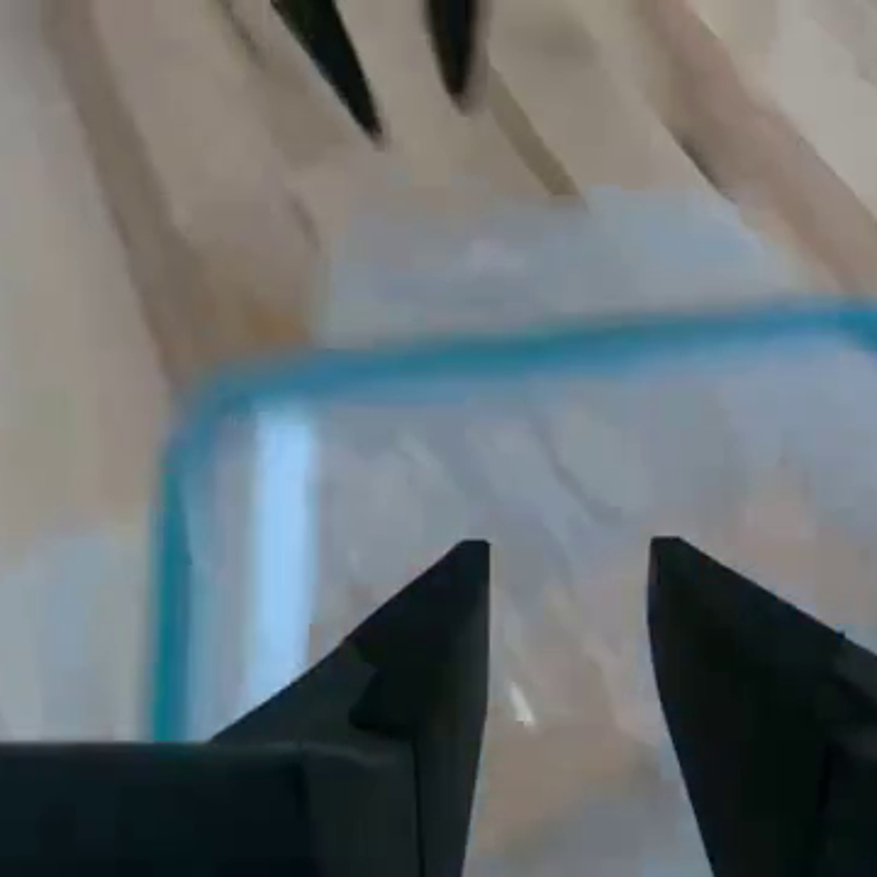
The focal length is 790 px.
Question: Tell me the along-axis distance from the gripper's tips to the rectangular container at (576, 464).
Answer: 11.9 centimetres

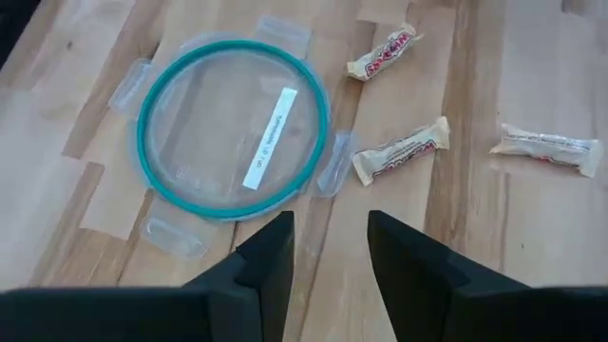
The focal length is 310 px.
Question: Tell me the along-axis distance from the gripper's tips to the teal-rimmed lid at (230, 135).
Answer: 17.6 centimetres

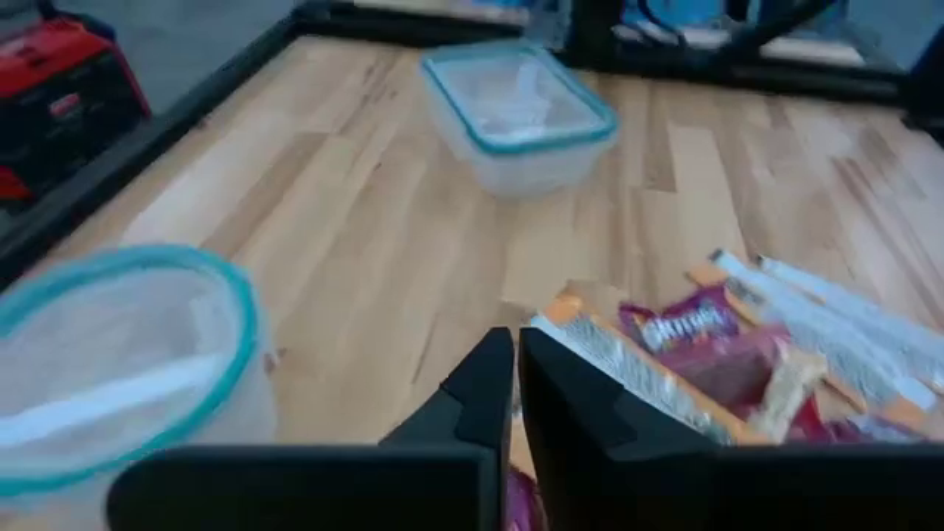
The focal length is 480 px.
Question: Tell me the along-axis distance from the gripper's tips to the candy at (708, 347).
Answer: 16.8 centimetres

